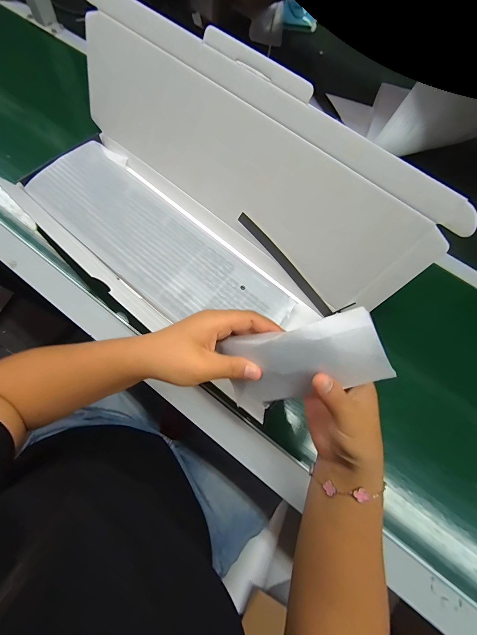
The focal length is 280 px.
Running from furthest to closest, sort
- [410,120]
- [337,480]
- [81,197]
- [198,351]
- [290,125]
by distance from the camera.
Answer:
[410,120] > [81,197] > [290,125] > [337,480] > [198,351]

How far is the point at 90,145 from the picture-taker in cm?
44.0

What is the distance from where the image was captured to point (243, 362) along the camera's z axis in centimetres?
24.2

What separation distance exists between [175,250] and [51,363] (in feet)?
0.74

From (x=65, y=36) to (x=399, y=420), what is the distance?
1029mm

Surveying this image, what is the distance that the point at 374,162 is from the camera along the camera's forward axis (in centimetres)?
28.9

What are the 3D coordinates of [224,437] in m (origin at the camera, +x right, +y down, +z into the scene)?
(-0.020, 0.151, 0.371)

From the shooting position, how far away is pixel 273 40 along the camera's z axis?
60.9cm

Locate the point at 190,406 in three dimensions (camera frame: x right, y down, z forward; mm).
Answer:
(-65, 113, 371)

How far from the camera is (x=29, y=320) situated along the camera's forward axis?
0.93 m

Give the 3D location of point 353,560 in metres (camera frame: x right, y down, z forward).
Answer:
(0.099, 0.209, 0.270)

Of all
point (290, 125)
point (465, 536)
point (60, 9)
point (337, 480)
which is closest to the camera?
point (337, 480)

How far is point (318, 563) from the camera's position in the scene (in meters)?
0.28

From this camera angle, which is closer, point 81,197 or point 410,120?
point 81,197

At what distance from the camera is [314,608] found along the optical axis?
0.28 m

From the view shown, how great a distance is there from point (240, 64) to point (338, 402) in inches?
14.47

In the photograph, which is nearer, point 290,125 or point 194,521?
point 290,125

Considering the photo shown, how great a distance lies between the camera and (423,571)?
0.35 meters

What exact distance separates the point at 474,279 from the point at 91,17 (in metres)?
0.98

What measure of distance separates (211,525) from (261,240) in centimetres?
44.2

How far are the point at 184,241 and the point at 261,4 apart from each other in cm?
62.5

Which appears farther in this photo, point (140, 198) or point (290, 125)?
point (140, 198)

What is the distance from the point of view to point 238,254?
16.83 inches
